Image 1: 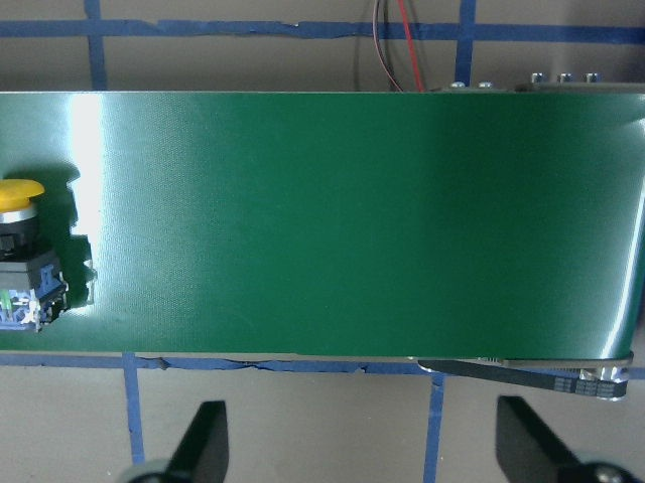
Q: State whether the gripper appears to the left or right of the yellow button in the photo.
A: right
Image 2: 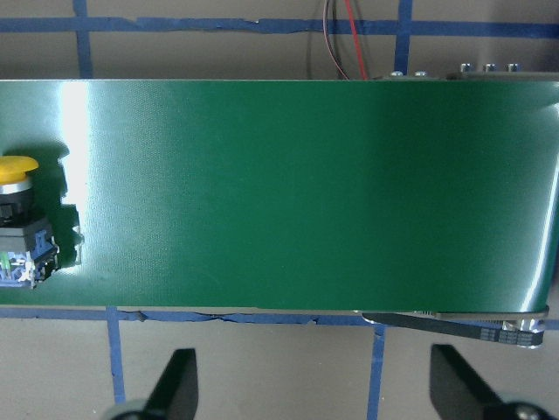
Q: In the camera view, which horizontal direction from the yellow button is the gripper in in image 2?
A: right
